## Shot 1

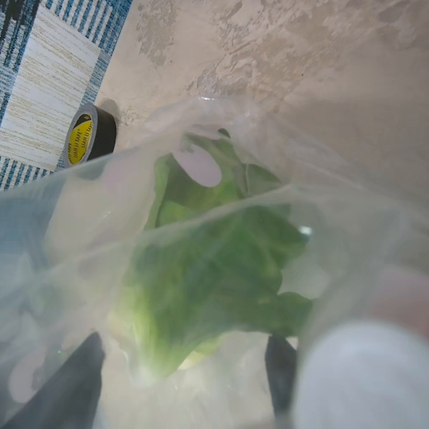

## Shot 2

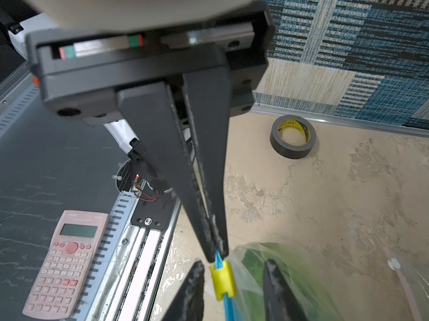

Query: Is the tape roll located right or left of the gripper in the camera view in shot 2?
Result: Right.
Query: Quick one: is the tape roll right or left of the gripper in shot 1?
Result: Left.
